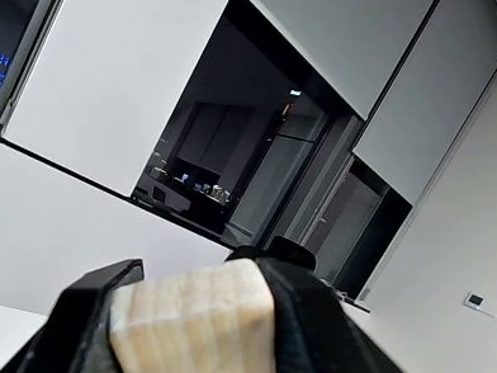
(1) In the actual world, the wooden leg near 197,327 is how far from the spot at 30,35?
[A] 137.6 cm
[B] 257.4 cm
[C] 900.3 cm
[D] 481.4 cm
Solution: A
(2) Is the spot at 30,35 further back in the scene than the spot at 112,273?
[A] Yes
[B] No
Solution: A
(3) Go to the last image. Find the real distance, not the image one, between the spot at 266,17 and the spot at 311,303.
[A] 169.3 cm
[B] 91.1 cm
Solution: A
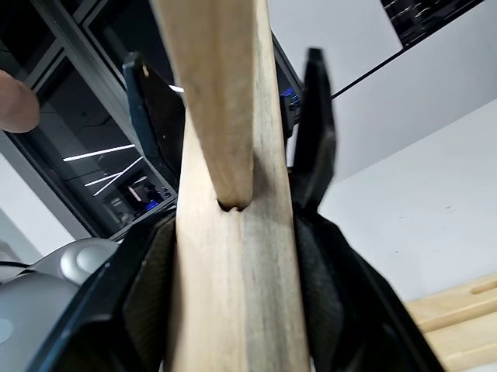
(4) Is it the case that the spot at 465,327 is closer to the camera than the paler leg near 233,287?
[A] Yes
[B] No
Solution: B
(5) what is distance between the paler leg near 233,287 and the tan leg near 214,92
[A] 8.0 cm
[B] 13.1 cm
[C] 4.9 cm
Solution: C
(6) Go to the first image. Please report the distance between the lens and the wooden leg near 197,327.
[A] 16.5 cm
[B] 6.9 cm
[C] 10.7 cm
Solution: B
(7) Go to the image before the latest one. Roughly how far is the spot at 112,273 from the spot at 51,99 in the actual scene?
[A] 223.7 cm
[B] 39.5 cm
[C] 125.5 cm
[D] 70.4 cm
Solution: C
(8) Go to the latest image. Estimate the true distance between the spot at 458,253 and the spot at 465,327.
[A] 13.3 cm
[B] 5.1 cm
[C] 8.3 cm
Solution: A
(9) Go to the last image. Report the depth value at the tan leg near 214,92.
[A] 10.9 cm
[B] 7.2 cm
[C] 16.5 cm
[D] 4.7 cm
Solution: D
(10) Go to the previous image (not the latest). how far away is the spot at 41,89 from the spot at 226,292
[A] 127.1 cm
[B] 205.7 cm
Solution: A
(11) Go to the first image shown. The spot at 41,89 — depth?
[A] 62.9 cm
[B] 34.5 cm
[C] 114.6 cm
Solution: C
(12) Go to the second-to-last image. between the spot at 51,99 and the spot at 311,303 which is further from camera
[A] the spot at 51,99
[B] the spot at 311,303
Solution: A
